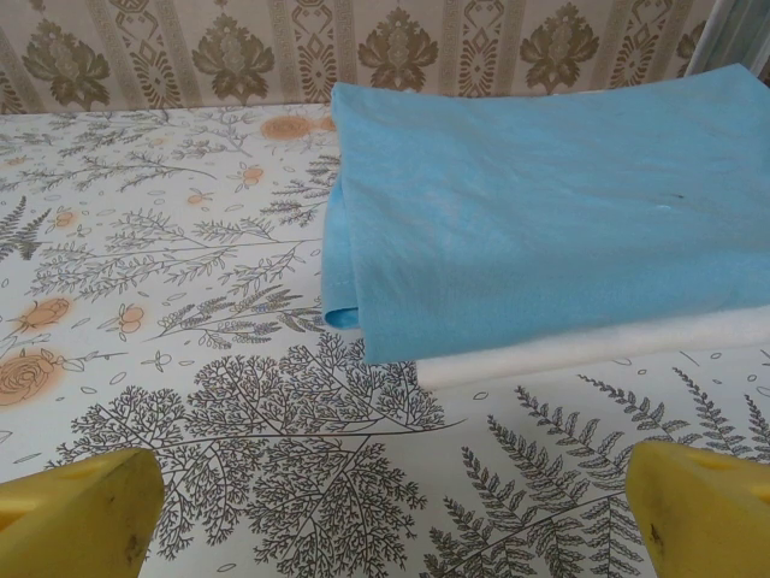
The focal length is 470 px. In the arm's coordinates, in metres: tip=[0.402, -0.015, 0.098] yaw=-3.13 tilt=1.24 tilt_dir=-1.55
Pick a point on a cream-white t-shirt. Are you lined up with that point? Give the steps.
Cream-white t-shirt: at (626, 343)
Where the gripper would land if lowered vertically: below the image
Error right in the image ≈ 0.099 m
Error up in the image ≈ 0.084 m
Image right, in the arm's axes = (cos(yaw), sin(yaw)) = (cos(-3.13), sin(-3.13)) = (-1.000, -0.012)
Image up, in the arm's axes = (-sin(yaw), cos(yaw)) = (0.012, -1.000)
Move = error right × image right + error up × image up = 0.099 × (-1.000, -0.012) + 0.084 × (0.012, -1.000) = (-0.098, -0.085) m
New position = tip + move = (0.402, -0.015) + (-0.098, -0.085) = (0.304, -0.100) m
Distance to move = √((-0.098)² + (-0.085)²) = 0.130 m
Lined up (within 0.02 m)? 0.130 ≥ 0.02, so no
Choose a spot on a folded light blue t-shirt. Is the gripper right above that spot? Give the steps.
Folded light blue t-shirt: at (542, 205)
Where the gripper would land if lowered vertically: below the image
Error right in the image ≈ 0.074 m
Error up in the image ≈ 0.148 m
Image right, in the arm's axes = (cos(yaw), sin(yaw)) = (cos(-3.13), sin(-3.13)) = (-1.000, -0.012)
Image up, in the arm's axes = (-sin(yaw), cos(yaw)) = (0.012, -1.000)
Move = error right × image right + error up × image up = 0.074 × (-1.000, -0.012) + 0.148 × (0.012, -1.000) = (-0.072, -0.149) m
New position = tip + move = (0.402, -0.015) + (-0.072, -0.149) = (0.330, -0.164) m
Distance to move = √((-0.072)² + (-0.149)²) = 0.165 m
Lined up (within 0.02 m)? 0.165 ≥ 0.02, so no
